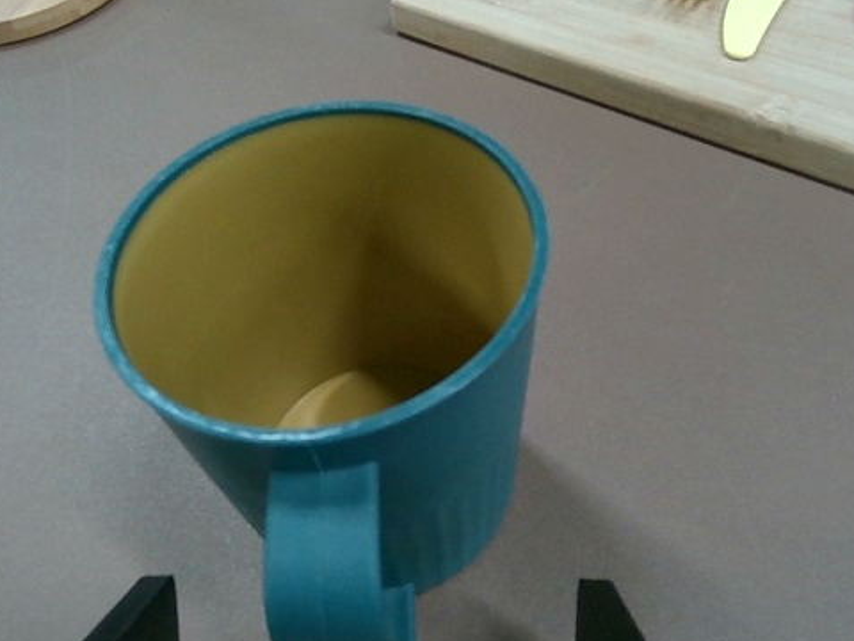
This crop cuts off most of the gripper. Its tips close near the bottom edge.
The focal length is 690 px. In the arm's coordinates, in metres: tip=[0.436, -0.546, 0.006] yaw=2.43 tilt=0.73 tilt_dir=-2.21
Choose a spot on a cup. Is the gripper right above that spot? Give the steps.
Cup: at (451, 458)
Spot straight below the gripper: (376, 619)
Gap right in the image ≈ 0.020 m
Gap up in the image ≈ 0.008 m
Image right, in the arm's axes = (cos(yaw), sin(yaw)) = (cos(2.43), sin(2.43)) = (-0.757, 0.653)
Image up, in the arm's axes = (-sin(yaw), cos(yaw)) = (-0.653, -0.757)
Move = gap right * image right + gap up * image up = 0.020 * (-0.757, 0.653) + 0.008 * (-0.653, -0.757) = (-0.020, 0.007) m
Target = tip + move = (0.436, -0.546) + (-0.020, 0.007) = (0.416, -0.539) m
Distance to move = sqrt((-0.020)^2 + 0.007^2) = 0.021 m
Lined up (within 0.02 m)? 0.021 >= 0.02, so no
